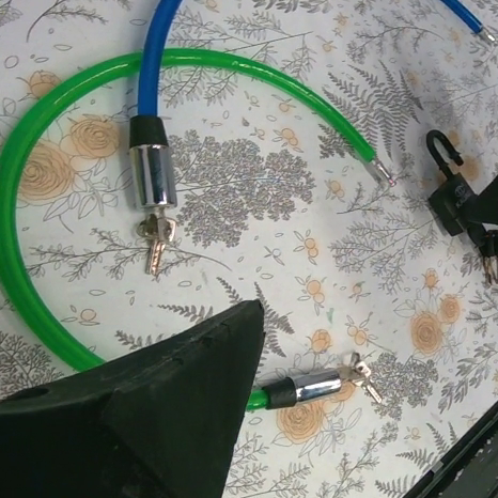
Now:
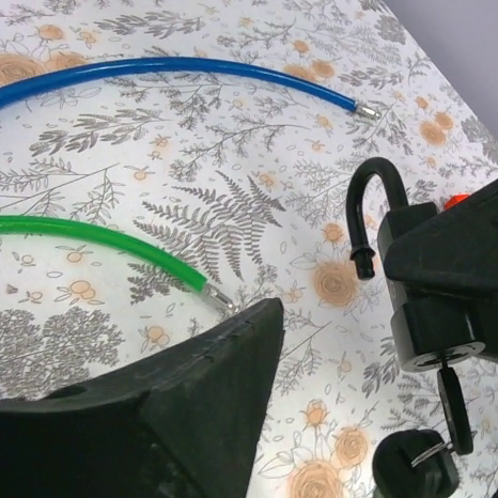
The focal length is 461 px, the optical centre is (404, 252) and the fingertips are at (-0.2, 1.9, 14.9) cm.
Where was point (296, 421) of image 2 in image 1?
[418, 280]
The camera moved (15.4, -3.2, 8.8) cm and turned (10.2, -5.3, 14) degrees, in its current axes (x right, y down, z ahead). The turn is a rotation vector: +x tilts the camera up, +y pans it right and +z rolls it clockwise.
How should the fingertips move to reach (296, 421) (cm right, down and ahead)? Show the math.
In image 1: (418, 280)
Lens distortion: small
Without the rotation = (418, 280) rotated by (-10.2, 5.3, -14) degrees = (478, 354)
Disparity in x = 478 − 296 = 182 px
Pixels from centre = 478 − 404 = 74 px
Depth = (focal length × move right − pixels from centre × move ahead) ÷ disparity = (461 × 15.4 − 74 × 8.8) ÷ 182 = (7099.4 − 651.2) ÷ 182 = 6448.2 ÷ 182 = 35.4 cm
Right of the camera = (x − centre x) × depth ÷ focal length = (296 − 404) × 35.4 ÷ 461 = -8.3 cm
Down from the camera = (y − centre y) × depth ÷ focal length = (421 − 252) × 35.4 ÷ 461 = 13.0 cm
From the fingertips = (right, down, depth) − fingertips = (-8.3, 13.0, 35.4) − (-0.2, 1.9, 14.9) = (-8.1, 11.1, 20.5) cm
Between the fingers? no
